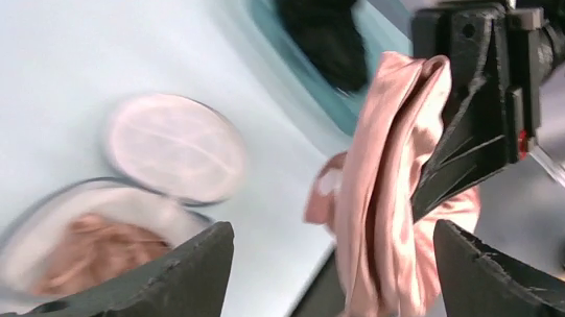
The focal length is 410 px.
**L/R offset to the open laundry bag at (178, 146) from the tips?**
18.9 centimeters to the left

